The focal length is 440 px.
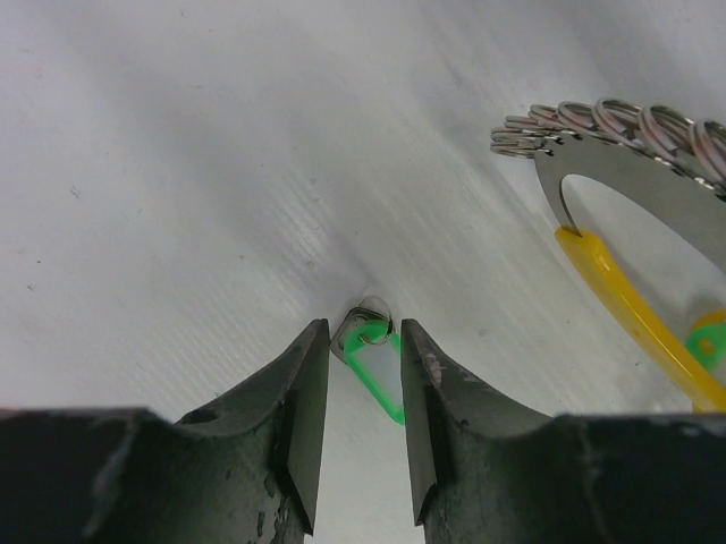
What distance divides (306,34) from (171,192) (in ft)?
0.227

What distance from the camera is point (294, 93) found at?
14.2 centimetres

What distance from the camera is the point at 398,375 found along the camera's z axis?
6.57 inches

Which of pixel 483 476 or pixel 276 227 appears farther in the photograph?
pixel 276 227

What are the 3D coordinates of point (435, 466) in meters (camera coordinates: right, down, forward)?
(0.010, 0.031, 0.070)

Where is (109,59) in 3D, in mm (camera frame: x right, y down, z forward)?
(-84, -69, 142)

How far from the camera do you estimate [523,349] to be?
0.162 meters

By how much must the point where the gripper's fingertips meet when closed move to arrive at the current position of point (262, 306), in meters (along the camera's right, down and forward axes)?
(-0.037, -0.006, 0.014)

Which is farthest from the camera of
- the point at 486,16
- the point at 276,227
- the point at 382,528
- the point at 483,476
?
the point at 382,528

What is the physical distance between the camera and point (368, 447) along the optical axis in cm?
17.7

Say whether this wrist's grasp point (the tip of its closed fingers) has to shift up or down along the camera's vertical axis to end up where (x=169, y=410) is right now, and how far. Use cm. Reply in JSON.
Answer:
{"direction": "down", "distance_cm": 3.7}

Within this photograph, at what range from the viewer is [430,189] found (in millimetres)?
148

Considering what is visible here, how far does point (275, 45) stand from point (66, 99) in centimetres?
7.3

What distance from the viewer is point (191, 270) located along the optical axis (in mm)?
160

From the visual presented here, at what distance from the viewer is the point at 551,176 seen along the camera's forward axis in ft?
0.402

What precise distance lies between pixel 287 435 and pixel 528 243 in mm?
111

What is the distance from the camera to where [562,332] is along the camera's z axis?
0.525 ft

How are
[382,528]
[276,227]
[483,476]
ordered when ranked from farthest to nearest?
[382,528]
[276,227]
[483,476]

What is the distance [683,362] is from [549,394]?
0.051 metres

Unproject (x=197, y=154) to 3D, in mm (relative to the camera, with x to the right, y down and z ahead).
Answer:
(-58, -39, 149)

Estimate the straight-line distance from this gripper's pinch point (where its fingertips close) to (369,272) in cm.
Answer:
2.0

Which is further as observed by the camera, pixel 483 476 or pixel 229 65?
pixel 229 65

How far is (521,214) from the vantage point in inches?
5.87

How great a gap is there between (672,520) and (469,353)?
0.449ft

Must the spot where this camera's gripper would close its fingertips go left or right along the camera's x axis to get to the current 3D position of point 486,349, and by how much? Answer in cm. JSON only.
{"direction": "right", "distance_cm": 4.5}

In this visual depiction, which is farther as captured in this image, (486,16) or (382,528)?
(382,528)

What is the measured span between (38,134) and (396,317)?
0.456 feet
